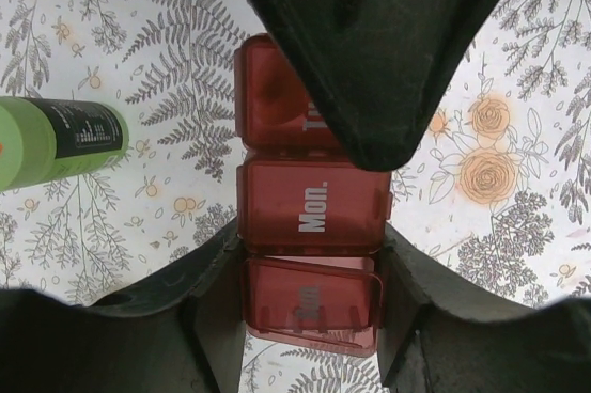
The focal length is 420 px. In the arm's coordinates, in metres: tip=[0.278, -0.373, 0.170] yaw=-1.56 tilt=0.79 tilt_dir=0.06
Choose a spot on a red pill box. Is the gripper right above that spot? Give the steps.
Red pill box: at (315, 205)
Spot straight below the gripper: (310, 223)
Gap right in the image ≈ 0.004 m
Gap up in the image ≈ 0.013 m
Image right, in the arm's axes = (cos(yaw), sin(yaw)) = (cos(-1.56), sin(-1.56)) = (0.011, -1.000)
Image up, in the arm's axes = (-sin(yaw), cos(yaw)) = (1.000, 0.011)
Move = gap right × image right + gap up × image up = 0.004 × (0.011, -1.000) + 0.013 × (1.000, 0.011) = (0.013, -0.004) m
Target = tip + move = (0.278, -0.373) + (0.013, -0.004) = (0.291, -0.377) m
Length of the move = √(0.013² + (-0.004)²) = 0.014 m
Lined up (within 0.02 m)? 0.014 < 0.02, so yes
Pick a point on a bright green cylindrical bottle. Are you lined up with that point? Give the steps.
Bright green cylindrical bottle: at (30, 141)
Spot straight below the gripper: (310, 223)
Gap right in the image ≈ -0.142 m
Gap up in the image ≈ 0.028 m
Image right, in the arm's axes = (cos(yaw), sin(yaw)) = (cos(-1.56), sin(-1.56)) = (0.011, -1.000)
Image up, in the arm's axes = (-sin(yaw), cos(yaw)) = (1.000, 0.011)
Move = gap right × image right + gap up × image up = -0.142 × (0.011, -1.000) + 0.028 × (1.000, 0.011) = (0.026, 0.142) m
Target = tip + move = (0.278, -0.373) + (0.026, 0.142) = (0.304, -0.231) m
Length of the move = √(0.026² + 0.142²) = 0.144 m
Lined up (within 0.02 m)? 0.144 ≥ 0.02, so no
